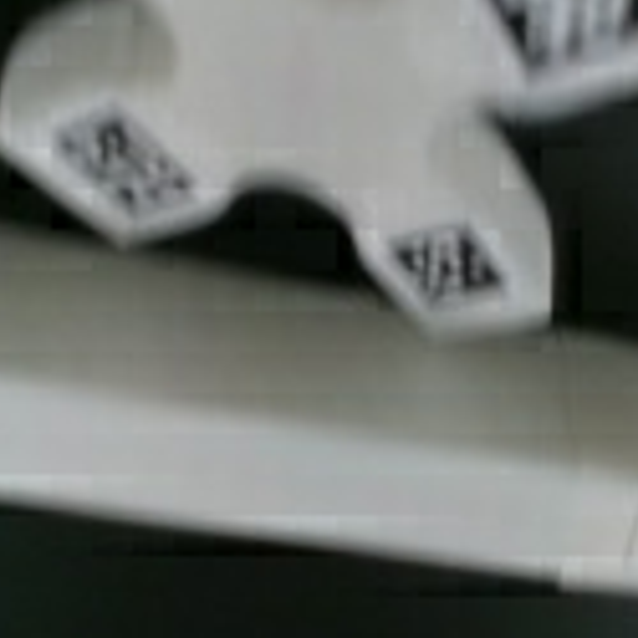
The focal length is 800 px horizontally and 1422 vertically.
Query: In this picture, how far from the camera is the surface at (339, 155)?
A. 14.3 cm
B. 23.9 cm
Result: A. 14.3 cm
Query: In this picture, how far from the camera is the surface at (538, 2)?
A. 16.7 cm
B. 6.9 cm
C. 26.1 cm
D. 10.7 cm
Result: D. 10.7 cm
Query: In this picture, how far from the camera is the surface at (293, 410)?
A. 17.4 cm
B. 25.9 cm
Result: A. 17.4 cm
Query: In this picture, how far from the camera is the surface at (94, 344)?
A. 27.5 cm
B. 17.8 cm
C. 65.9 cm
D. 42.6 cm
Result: B. 17.8 cm
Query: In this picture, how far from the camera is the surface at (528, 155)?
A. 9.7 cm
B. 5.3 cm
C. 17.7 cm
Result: C. 17.7 cm
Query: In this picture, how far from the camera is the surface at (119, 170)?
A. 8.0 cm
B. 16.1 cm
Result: B. 16.1 cm
